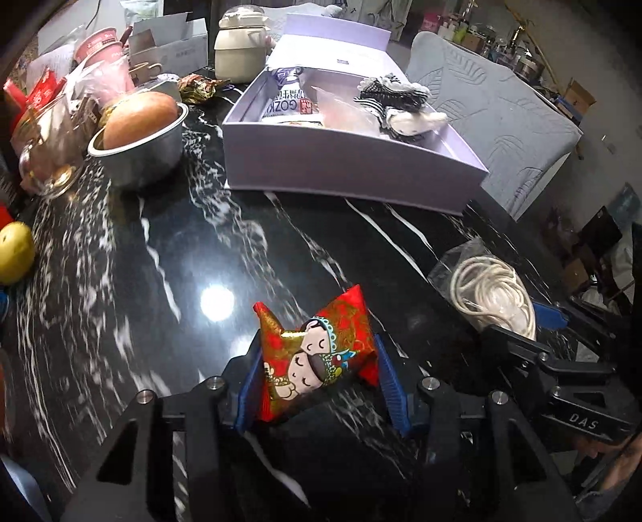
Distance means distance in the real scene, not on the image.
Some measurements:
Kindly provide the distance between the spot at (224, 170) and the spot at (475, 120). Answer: Approximately 0.534 m
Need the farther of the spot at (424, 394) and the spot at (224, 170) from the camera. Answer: The spot at (224, 170)
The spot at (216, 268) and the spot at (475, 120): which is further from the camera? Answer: The spot at (475, 120)
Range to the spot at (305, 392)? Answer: Approximately 0.091 m
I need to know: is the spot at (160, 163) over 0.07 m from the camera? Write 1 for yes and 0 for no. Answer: 1
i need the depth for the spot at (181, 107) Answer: Approximately 0.158 m
